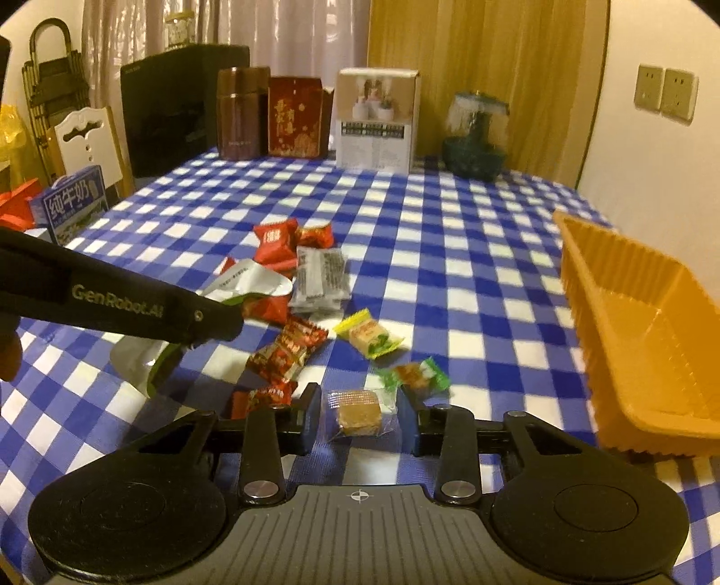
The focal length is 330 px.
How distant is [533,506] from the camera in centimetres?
4.8

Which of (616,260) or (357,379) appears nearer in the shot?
(357,379)

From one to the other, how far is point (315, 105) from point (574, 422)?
0.613 meters

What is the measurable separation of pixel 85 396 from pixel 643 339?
50.0 cm

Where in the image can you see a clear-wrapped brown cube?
[357,411]

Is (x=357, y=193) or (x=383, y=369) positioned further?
(x=357, y=193)

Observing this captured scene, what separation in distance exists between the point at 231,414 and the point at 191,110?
87.6 centimetres

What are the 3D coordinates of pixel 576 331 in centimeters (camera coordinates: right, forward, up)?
(19.7, 25.8, -1.9)

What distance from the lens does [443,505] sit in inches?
2.13

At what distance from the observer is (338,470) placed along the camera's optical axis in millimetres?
166

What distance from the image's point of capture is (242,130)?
0.563 metres

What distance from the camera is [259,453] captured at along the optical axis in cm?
6.9

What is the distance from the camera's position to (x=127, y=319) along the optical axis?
8.1cm

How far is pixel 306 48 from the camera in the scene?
117.8 centimetres

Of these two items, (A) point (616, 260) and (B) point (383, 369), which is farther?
(A) point (616, 260)

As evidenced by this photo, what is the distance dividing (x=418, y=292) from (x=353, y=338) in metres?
0.089

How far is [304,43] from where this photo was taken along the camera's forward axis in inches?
45.75

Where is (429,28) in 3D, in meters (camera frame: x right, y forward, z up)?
(0.141, 0.478, 0.558)
